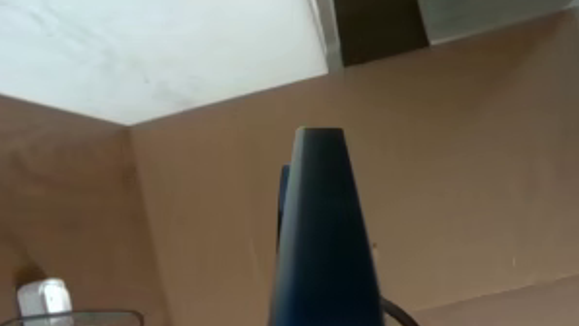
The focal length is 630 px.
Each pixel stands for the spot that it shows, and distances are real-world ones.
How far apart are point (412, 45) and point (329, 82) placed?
5.96 inches

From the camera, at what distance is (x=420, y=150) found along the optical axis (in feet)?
3.297

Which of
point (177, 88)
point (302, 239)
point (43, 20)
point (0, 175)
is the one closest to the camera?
point (302, 239)

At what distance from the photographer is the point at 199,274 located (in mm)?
1057

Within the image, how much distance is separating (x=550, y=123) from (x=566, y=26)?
0.155 m

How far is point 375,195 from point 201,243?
30.1 cm

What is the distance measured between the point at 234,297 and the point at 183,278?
92mm

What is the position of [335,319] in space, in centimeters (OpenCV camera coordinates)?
(0.5, 1.8, 7.1)

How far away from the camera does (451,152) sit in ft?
3.273

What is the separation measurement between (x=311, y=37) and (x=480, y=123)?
1.260ft

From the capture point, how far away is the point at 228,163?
3.459 ft

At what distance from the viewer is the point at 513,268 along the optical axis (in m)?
0.978

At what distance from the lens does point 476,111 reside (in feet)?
3.257

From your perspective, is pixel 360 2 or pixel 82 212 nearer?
pixel 82 212

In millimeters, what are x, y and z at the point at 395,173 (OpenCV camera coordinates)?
(170, 17, 1010)

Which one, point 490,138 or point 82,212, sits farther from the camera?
point 490,138

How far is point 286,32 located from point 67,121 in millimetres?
353

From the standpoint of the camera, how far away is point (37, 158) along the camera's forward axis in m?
0.750

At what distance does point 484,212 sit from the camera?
98.7cm

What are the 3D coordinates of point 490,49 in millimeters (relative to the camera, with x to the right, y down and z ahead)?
(320, -181, 993)

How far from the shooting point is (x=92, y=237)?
846mm

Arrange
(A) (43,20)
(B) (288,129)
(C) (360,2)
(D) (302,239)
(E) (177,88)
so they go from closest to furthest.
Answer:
(D) (302,239), (A) (43,20), (E) (177,88), (C) (360,2), (B) (288,129)
